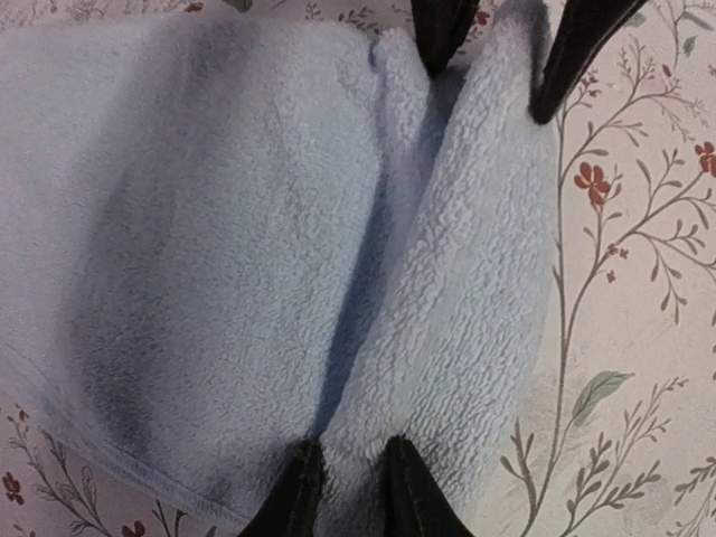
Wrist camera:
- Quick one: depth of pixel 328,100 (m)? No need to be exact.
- Somewhere near 0.12 m.
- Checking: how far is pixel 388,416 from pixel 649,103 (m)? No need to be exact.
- They're about 0.16 m apart.
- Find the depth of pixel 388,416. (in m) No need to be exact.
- Somewhere near 0.09 m.
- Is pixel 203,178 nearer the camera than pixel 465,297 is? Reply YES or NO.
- NO
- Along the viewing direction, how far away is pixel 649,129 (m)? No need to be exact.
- That's 0.12 m.
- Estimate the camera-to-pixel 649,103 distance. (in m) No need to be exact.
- Somewhere near 0.12 m.
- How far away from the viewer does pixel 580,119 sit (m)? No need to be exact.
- It's roughly 0.12 m from the lens.
